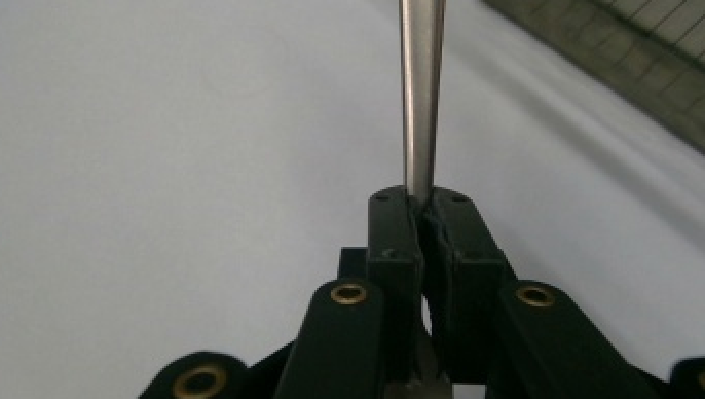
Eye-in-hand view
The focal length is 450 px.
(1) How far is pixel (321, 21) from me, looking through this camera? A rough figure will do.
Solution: Roughly 20 cm.
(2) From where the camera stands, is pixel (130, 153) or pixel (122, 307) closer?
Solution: Pixel (122, 307).
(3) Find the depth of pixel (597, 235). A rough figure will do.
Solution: Roughly 14 cm.
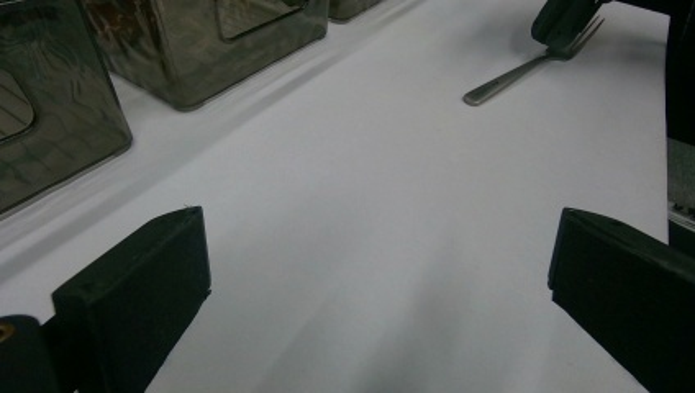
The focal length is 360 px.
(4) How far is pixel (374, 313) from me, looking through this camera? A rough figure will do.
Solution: Roughly 14 cm.
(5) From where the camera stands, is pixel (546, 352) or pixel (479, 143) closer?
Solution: Pixel (546, 352).
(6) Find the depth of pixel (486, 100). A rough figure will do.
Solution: Roughly 26 cm.
